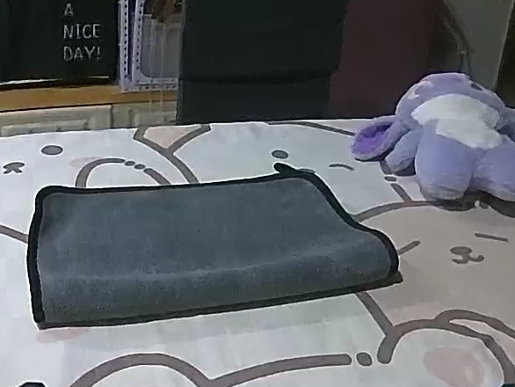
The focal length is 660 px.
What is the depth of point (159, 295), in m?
0.490
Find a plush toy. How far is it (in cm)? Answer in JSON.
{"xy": [452, 132], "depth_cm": 71.3}
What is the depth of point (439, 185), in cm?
67.5
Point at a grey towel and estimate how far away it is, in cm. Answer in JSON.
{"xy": [134, 251], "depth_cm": 54.5}
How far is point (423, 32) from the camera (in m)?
2.222
